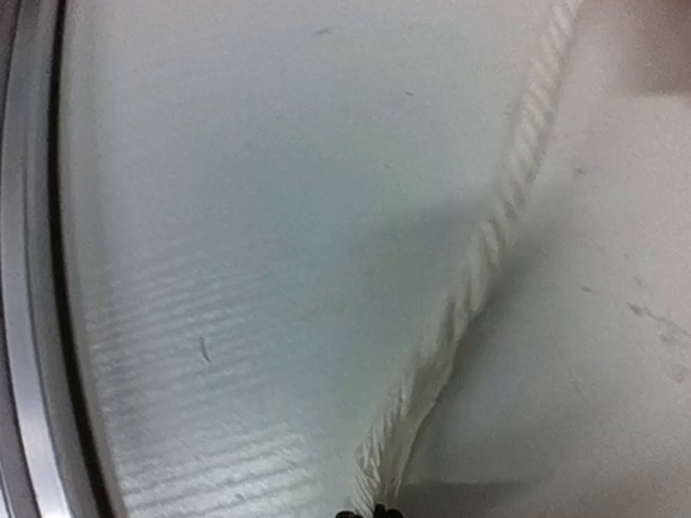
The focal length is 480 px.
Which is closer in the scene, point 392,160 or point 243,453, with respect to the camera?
point 243,453

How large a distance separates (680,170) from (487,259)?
7.2 centimetres

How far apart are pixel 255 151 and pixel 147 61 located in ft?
0.163

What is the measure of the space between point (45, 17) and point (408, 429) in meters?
0.171

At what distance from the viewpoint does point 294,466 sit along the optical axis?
0.098 m

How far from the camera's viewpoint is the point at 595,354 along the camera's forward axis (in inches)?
4.13

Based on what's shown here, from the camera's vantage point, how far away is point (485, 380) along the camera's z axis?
4.08 inches

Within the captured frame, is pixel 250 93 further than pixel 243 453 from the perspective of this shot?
Yes

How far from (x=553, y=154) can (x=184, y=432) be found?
115mm

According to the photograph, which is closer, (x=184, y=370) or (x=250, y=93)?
(x=184, y=370)

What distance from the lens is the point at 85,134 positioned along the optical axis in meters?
0.122

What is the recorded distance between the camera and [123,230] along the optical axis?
4.48 inches

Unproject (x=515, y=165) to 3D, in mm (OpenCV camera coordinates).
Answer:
(44, -24, 119)

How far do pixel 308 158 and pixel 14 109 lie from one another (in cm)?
9.1

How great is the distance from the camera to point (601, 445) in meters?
0.098

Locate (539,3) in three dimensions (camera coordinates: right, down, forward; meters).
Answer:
(0.063, -0.086, 0.137)

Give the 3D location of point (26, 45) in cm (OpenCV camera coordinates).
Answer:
(-10.3, -7.0, 12.4)

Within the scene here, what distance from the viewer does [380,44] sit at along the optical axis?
13.0 cm

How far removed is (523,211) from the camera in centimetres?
11.5

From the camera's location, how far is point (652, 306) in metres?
0.108

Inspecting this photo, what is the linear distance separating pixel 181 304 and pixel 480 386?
0.071 meters
